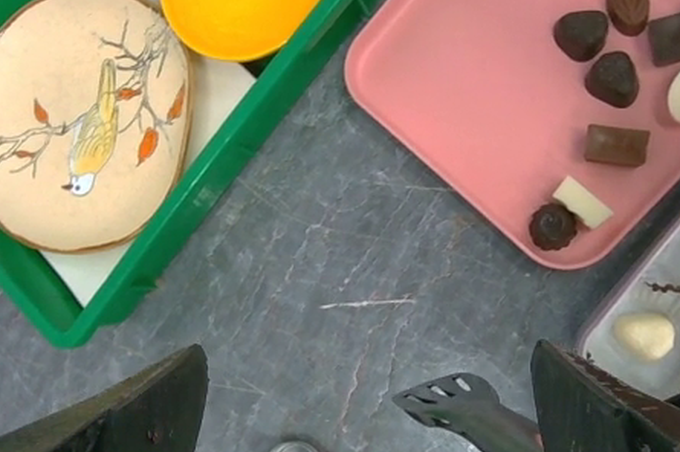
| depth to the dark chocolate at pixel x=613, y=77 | 36 cm |
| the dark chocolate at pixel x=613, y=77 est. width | 3 cm |
